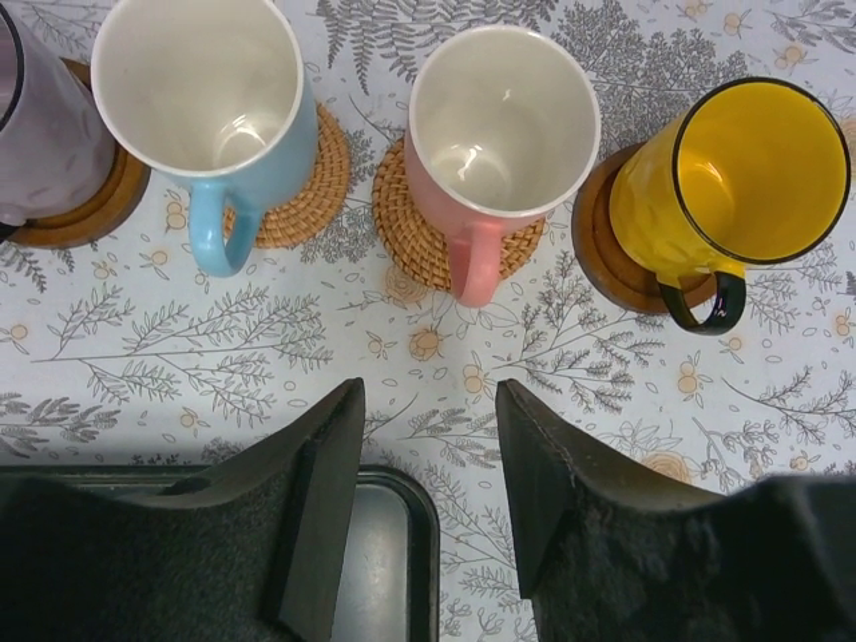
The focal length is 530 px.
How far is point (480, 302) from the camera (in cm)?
23.6
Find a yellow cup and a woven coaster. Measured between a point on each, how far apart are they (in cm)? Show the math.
Yellow cup: at (741, 183), depth ≈ 30.8 cm
Woven coaster: at (296, 221), depth ≈ 30.8 cm
Gap across the image ≈ 26.5 cm
Depth gap = 30.8 - 30.8 = 0.0 cm
Distance = √(gap across the image² + depth gap²) = √(26.5² + 0.0²) = 26.5 cm
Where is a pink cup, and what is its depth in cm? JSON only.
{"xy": [503, 121], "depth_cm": 27.7}
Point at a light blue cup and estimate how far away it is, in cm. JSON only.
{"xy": [201, 87], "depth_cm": 26.2}
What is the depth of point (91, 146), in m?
0.272
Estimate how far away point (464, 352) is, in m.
0.320
